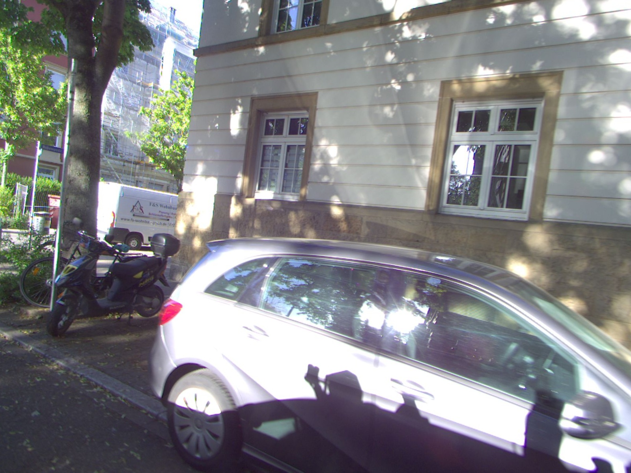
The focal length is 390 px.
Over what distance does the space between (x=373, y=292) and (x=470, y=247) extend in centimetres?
411

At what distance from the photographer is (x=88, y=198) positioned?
5.98 m

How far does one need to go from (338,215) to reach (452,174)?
6.41ft

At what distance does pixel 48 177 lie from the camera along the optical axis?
27.3 m

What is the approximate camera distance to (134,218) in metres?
14.9

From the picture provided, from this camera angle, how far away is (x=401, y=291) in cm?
210

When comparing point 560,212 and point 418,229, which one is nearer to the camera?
point 560,212

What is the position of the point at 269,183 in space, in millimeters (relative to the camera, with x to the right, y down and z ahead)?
(-950, -1054, 8031)

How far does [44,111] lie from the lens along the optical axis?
1952cm

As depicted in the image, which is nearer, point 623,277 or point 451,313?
point 451,313

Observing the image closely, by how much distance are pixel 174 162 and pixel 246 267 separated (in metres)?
24.0

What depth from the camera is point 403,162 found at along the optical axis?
252 inches

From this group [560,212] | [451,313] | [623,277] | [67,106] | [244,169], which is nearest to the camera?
[451,313]

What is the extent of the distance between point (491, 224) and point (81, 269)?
5.50 meters

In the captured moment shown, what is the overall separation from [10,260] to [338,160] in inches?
213

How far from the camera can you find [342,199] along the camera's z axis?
6904 millimetres

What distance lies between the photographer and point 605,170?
5111 millimetres

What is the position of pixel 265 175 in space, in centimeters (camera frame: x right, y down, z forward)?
(-104, -122, 808)

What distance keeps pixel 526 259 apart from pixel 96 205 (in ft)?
21.3

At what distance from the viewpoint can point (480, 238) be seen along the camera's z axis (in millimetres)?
5716

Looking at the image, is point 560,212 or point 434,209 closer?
point 560,212

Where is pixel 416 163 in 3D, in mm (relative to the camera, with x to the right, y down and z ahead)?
(1600, -1114, 6289)

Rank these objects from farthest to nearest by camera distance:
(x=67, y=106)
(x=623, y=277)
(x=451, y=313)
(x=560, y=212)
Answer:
(x=67, y=106) > (x=560, y=212) > (x=623, y=277) > (x=451, y=313)
